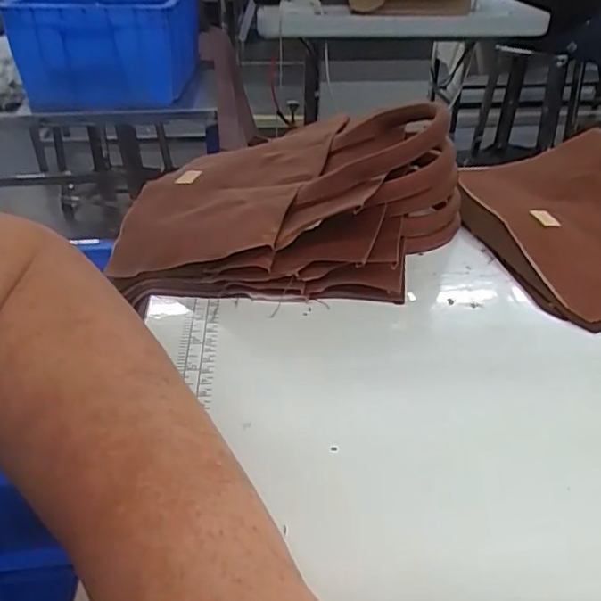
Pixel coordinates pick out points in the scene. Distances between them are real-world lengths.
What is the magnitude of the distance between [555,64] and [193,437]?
8.438 ft

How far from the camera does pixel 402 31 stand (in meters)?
1.443

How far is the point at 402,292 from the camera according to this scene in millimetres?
390

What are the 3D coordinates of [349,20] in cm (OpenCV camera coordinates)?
(11.9, -68.2, 141.7)

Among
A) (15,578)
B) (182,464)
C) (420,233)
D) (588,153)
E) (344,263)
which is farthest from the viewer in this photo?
(15,578)

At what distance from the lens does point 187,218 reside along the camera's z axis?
17.87 inches

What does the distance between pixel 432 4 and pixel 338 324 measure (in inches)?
50.88

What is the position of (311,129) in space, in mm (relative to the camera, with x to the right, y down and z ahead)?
(11, -165, 561)

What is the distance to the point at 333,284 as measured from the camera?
39.4 cm

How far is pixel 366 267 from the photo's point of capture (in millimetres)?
379

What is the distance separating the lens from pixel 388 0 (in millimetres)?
1375

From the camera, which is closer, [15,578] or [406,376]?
[406,376]

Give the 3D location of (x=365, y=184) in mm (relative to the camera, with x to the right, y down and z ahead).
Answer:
(45, -81, 405)

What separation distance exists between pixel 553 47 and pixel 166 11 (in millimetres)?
1700

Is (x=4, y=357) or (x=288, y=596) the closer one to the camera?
(x=288, y=596)

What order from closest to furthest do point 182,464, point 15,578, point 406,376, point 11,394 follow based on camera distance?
point 182,464
point 11,394
point 406,376
point 15,578

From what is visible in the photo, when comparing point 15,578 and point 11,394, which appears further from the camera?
point 15,578

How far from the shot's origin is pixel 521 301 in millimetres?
405

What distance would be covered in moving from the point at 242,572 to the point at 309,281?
0.757 feet

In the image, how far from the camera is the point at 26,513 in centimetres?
58.9

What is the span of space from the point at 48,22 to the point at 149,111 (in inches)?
10.35

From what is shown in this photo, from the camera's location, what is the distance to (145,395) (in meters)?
0.235

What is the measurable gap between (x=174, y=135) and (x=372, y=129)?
2.069 metres
